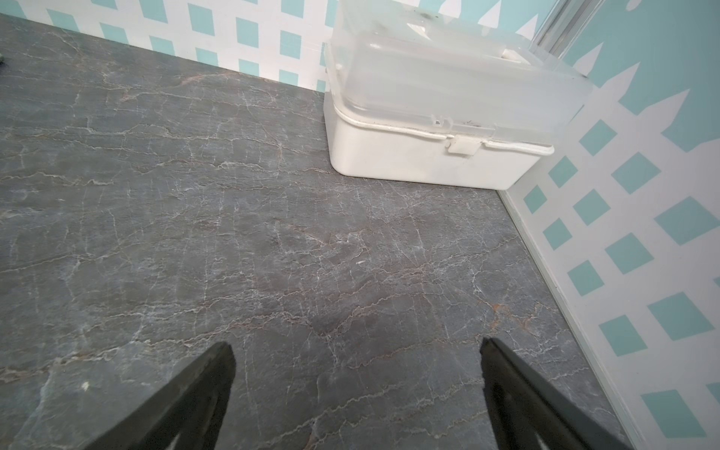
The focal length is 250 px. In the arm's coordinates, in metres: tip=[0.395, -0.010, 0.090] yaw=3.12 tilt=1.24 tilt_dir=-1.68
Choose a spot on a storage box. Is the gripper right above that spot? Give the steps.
Storage box: at (451, 104)
Spot straight below the gripper: (324, 404)
Error right in the image ≈ 0.086 m
Error up in the image ≈ 0.209 m
Image right, in the arm's axes = (cos(yaw), sin(yaw)) = (cos(3.12), sin(3.12)) = (-1.000, 0.022)
Image up, in the arm's axes = (-sin(yaw), cos(yaw)) = (-0.022, -1.000)
Move = error right * image right + error up * image up = 0.086 * (-1.000, 0.022) + 0.209 * (-0.022, -1.000) = (-0.091, -0.207) m
Target = tip + move = (0.395, -0.010) + (-0.091, -0.207) = (0.304, -0.217) m
Length of the move = sqrt((-0.091)^2 + (-0.207)^2) = 0.226 m
Lined up (within 0.02 m)? 0.226 >= 0.02, so no
